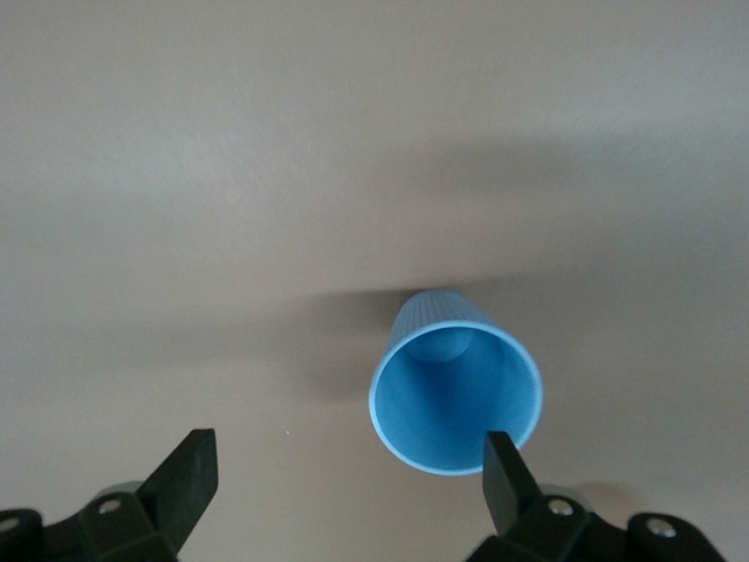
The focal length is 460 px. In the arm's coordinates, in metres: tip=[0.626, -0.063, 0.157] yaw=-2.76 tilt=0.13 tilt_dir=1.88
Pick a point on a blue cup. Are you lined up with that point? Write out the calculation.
Blue cup: at (457, 379)
Going straight down, the gripper lands at: (365, 326)
Error right in the image ≈ 0.059 m
Error up in the image ≈ -0.029 m
Image right, in the arm's axes = (cos(yaw), sin(yaw)) = (cos(-2.76), sin(-2.76)) = (-0.928, -0.372)
Image up, in the arm's axes = (-sin(yaw), cos(yaw)) = (0.372, -0.928)
Move = error right * image right + error up * image up = 0.059 * (-0.928, -0.372) + (-0.029) * (0.372, -0.928) = (-0.066, 0.005) m
Goal = tip + move = (0.626, -0.063) + (-0.066, 0.005) = (0.560, -0.058) m
Length of the move = sqrt((-0.066)^2 + 0.005^2) = 0.066 m
Lined up (within 0.02 m)? 0.066 >= 0.02, so no
